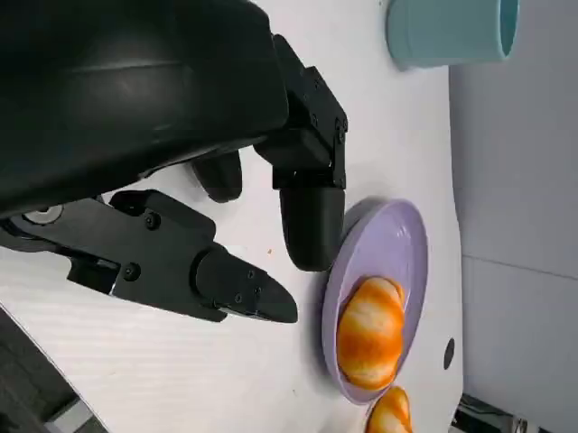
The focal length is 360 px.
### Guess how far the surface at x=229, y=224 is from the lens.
21.3 cm.

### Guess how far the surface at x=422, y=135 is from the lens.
41.2 cm.

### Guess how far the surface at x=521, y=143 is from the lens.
45.5 cm.

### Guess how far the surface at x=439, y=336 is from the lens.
55.4 cm.

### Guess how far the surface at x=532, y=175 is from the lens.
46.4 cm.

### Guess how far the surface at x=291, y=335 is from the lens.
27.2 cm.

